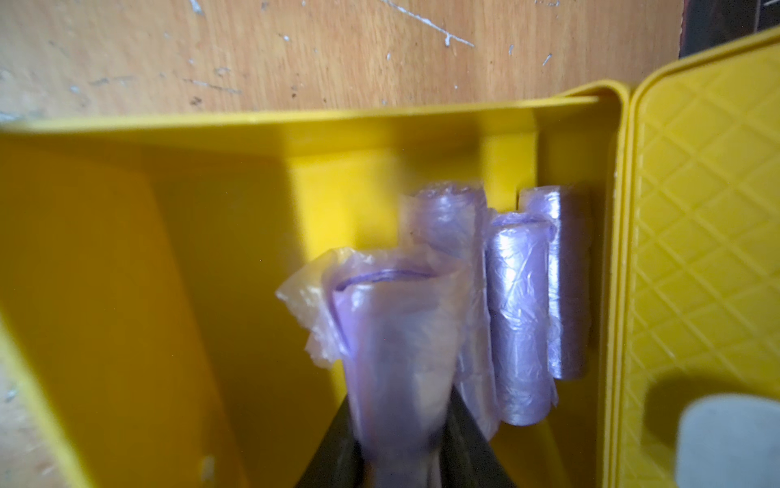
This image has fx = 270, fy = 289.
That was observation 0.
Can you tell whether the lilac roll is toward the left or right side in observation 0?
right
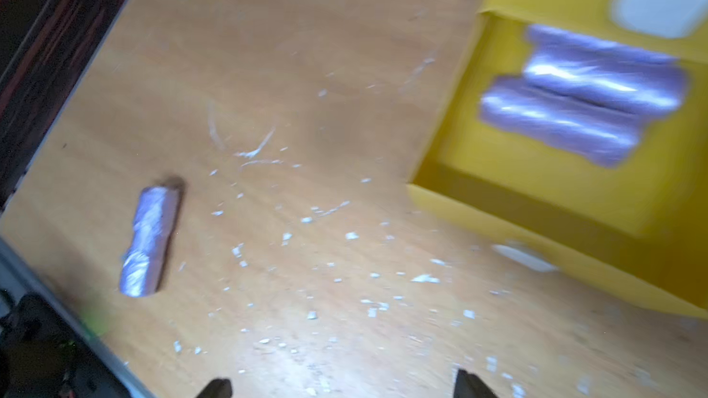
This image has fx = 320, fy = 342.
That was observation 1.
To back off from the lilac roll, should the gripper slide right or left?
left
